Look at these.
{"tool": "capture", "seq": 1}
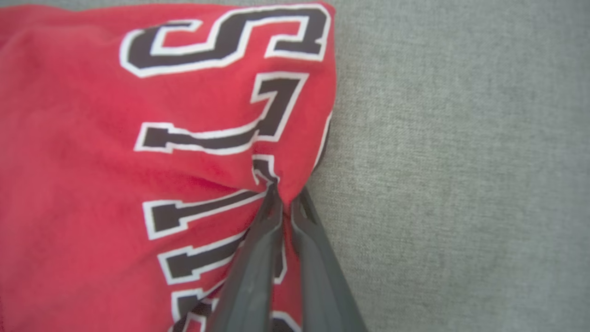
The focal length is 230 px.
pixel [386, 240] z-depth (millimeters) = 97
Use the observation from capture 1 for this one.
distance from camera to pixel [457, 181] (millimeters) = 96
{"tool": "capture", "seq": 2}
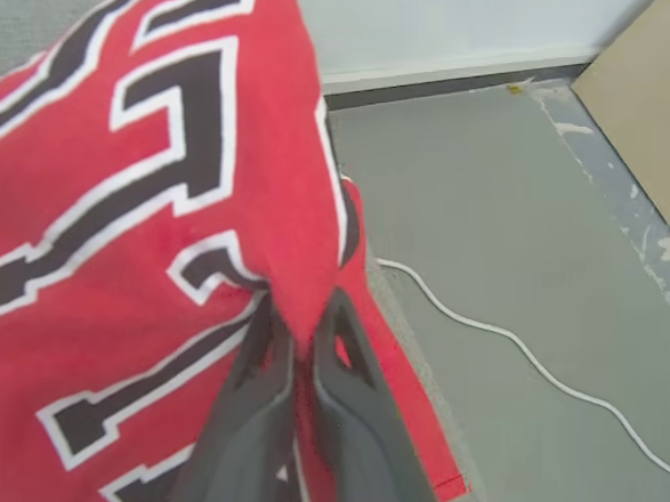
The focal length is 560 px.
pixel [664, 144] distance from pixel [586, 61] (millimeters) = 199
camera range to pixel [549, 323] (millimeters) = 762
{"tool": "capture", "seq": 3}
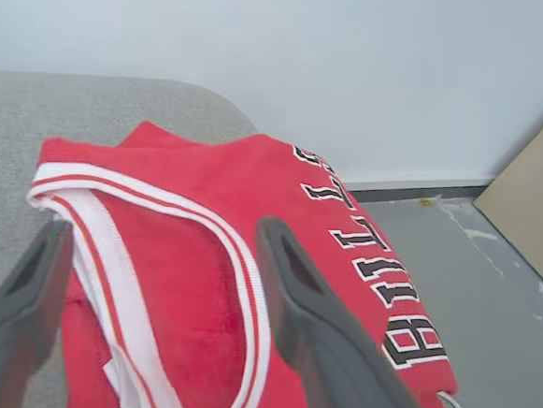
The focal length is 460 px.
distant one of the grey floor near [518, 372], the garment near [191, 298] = grey floor
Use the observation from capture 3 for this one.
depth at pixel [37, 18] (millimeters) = 460
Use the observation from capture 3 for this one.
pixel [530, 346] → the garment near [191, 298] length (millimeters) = 852
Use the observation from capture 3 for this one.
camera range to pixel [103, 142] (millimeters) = 305
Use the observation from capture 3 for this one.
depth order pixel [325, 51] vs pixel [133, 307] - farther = pixel [325, 51]
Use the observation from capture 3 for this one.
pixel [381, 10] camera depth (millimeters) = 656
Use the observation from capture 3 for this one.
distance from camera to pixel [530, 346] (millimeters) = 873
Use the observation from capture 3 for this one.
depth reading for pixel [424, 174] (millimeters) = 983
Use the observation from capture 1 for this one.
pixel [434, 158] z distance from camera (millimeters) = 97
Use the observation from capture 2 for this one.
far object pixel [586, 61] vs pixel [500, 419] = pixel [586, 61]
